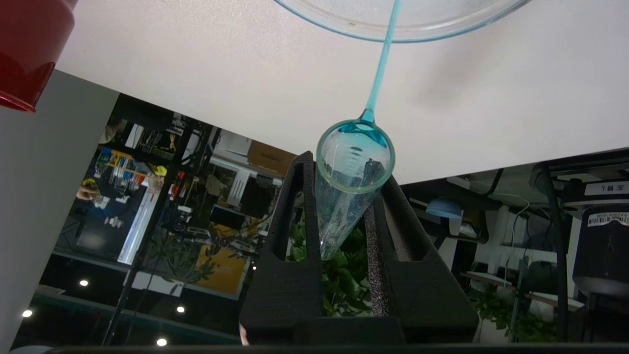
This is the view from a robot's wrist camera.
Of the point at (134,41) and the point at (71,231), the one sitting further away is the point at (71,231).
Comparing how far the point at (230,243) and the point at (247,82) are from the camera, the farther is the point at (230,243).
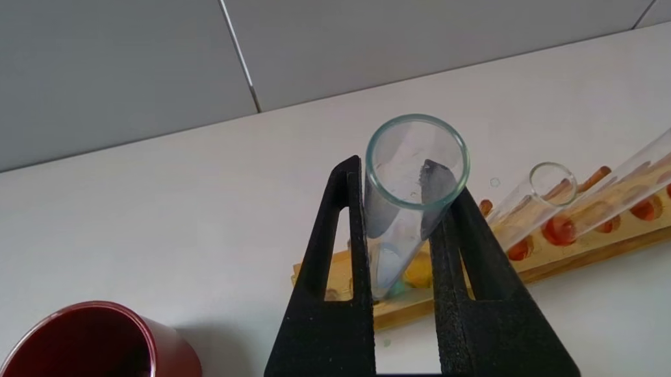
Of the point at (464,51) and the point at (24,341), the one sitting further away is the point at (464,51).
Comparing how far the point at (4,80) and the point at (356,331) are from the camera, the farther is the point at (4,80).
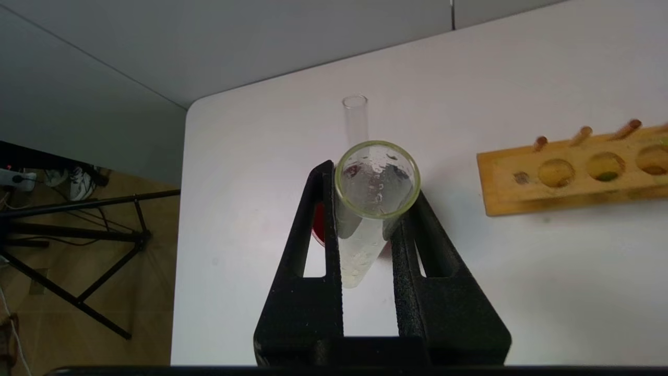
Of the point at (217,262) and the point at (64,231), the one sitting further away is the point at (64,231).
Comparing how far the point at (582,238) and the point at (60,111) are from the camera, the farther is the point at (60,111).
